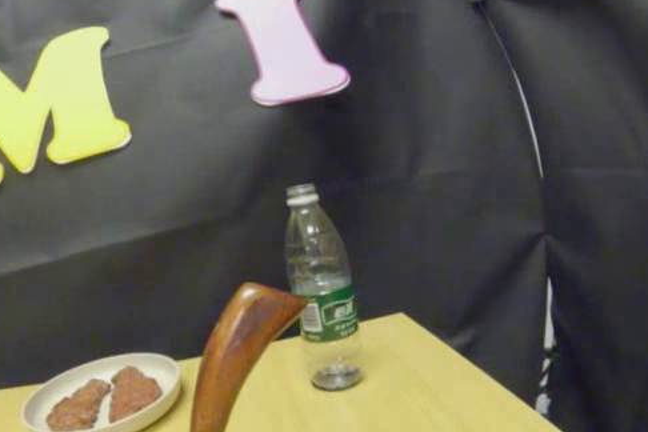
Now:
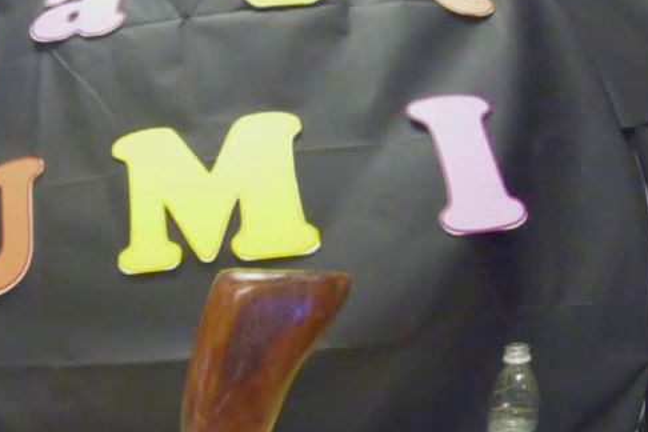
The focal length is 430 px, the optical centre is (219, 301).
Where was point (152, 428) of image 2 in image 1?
[3, 346]
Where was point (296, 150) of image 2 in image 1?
[104, 56]
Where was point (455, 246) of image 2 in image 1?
[273, 117]
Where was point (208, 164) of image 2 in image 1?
[23, 85]
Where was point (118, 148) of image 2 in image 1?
out of view
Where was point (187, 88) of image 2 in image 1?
[5, 26]
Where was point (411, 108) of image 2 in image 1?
[220, 1]
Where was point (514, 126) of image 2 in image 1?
[334, 3]
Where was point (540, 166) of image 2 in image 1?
[373, 39]
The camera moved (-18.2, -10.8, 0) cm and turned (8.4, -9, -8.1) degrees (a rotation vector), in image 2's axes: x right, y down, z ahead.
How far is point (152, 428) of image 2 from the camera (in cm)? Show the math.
Match in image 1: (3, 346)
Lens distortion: too large to triangulate
Estimated depth ≈ 77.6 cm
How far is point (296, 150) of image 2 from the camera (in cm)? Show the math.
Match in image 1: (104, 56)
Lens distortion: too large to triangulate
Estimated depth ≈ 74.2 cm
